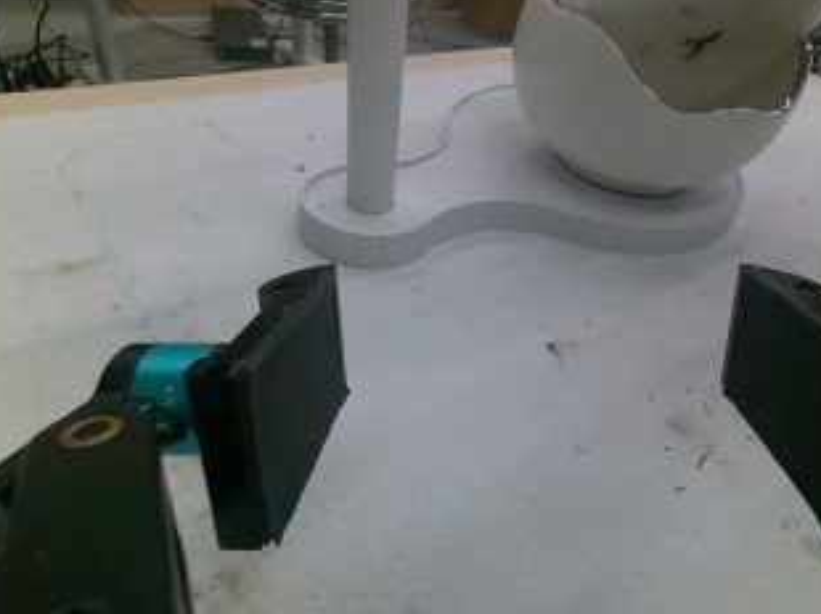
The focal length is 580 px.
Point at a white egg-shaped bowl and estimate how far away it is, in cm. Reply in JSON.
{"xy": [642, 146], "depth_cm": 24.5}
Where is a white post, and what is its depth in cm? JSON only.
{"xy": [369, 183], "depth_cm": 23.0}
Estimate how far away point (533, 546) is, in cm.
15.2
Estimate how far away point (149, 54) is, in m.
1.803
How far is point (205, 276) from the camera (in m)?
0.210
